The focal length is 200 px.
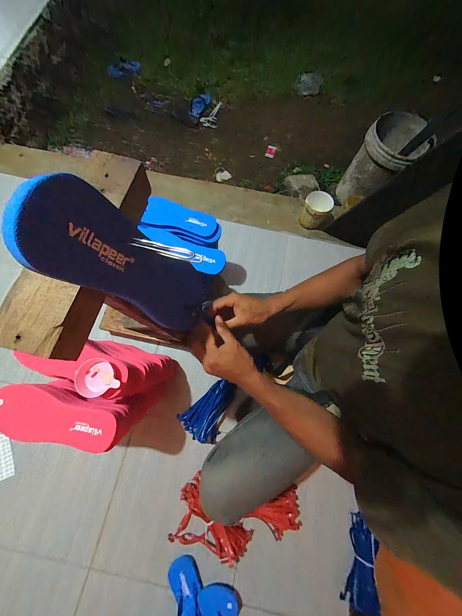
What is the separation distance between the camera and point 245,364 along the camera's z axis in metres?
0.305

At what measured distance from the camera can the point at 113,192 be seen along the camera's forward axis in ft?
0.663

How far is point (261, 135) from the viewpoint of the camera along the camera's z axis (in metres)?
1.427

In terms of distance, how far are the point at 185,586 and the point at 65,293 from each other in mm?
842

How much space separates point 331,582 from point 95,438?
79.7 cm

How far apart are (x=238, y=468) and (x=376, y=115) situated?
1.931 metres

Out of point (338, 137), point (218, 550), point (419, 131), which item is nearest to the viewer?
point (218, 550)

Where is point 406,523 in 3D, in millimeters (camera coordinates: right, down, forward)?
(168, 207, 191)

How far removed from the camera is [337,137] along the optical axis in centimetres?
126.0

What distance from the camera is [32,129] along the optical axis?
1190 mm

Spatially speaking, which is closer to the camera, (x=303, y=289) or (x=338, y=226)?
(x=303, y=289)

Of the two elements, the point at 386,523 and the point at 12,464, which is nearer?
the point at 386,523

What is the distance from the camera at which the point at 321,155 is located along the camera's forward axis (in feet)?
4.309

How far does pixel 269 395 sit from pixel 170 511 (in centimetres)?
58.8

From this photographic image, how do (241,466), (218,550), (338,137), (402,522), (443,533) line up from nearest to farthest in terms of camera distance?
(443,533), (402,522), (241,466), (218,550), (338,137)

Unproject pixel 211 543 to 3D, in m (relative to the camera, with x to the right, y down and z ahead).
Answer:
(-0.055, 0.659, 0.558)

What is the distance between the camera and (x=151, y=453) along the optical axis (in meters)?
0.627

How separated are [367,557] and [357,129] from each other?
1.952 m

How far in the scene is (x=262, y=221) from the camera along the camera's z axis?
3.302 feet

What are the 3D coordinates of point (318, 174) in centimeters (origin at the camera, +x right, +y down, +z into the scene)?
(56.0, -85.5, 128.1)

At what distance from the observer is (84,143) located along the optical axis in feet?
4.558

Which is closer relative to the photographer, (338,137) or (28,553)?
(28,553)

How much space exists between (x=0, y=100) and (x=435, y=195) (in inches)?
75.88
